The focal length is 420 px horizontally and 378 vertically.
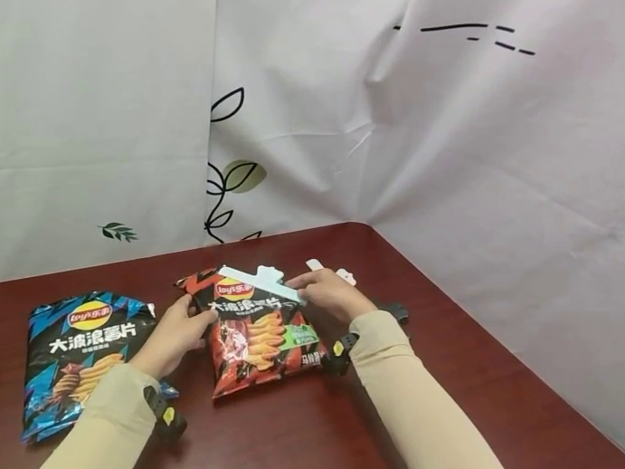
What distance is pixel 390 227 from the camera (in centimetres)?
85.1

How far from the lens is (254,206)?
2.490ft

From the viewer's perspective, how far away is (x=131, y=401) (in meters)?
0.372

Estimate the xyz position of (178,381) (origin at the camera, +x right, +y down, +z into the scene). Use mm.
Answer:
(-176, 217, 532)

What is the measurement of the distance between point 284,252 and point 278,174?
0.177 m

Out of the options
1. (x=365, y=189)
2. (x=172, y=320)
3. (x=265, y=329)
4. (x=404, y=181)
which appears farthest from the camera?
(x=365, y=189)

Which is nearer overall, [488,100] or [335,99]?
[488,100]

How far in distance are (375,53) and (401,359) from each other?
0.477 metres

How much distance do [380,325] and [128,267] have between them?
1.754 feet

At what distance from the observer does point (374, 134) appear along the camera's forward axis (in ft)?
2.445

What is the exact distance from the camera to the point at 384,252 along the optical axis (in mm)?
854

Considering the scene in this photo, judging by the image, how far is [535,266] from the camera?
1.937 ft

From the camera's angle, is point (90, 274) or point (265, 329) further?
point (90, 274)

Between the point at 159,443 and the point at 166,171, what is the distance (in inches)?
16.33

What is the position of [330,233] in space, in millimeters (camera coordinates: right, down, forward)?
(36, -2, 900)

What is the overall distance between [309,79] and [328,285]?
0.345 meters

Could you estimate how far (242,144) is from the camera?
674 mm

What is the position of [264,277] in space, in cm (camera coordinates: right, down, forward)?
(-7.5, 7.4, 64.8)

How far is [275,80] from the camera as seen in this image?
0.621 metres

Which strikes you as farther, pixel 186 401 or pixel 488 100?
pixel 488 100

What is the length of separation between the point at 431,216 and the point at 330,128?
0.772 feet

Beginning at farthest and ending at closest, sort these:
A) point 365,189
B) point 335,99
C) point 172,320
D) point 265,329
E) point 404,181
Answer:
point 365,189, point 404,181, point 335,99, point 265,329, point 172,320

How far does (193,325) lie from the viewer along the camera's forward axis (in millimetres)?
473
